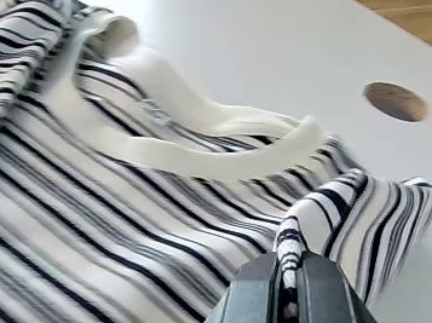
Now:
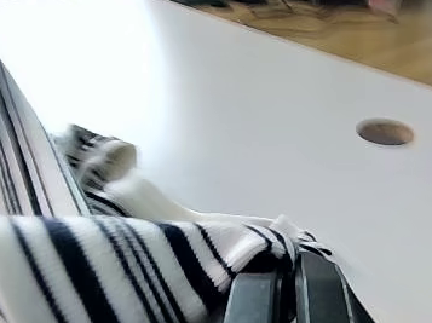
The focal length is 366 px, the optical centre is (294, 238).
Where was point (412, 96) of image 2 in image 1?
[426, 63]
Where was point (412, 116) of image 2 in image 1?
[424, 87]
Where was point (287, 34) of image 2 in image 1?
out of view
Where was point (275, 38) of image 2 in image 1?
out of view
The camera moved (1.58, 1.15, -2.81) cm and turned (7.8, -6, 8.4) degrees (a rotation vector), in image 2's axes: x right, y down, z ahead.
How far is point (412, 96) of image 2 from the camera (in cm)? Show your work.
In image 1: (426, 63)
Lens distortion: small
With the camera's turn undone = (426, 63) rotated by (-7.8, 6, -8.4) degrees = (438, 96)
Parallax in x = 438 - 412 = 26 px
Pixels from centre = 438 - 294 = 144 px
Depth = (focal length * move right - pixels from centre * move ahead) / parallax = (366 * 1.58 - 144 * (-2.81)) / 26 = (578.28 - (-404.64)) / 26 = 982.92 / 26 = 37.8 cm
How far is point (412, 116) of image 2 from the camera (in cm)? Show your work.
In image 1: (424, 87)
Lens distortion: small
With the camera's turn undone = (424, 87) rotated by (-7.8, 6, -8.4) degrees = (441, 118)
Parallax in x = 441 - 412 = 29 px
Pixels from centre = 441 - 294 = 147 px
Depth = (focal length * move right - pixels from centre * move ahead) / parallax = (366 * 1.58 - 147 * (-2.81)) / 29 = (578.28 - (-413.07)) / 29 = 991.35 / 29 = 34.2 cm
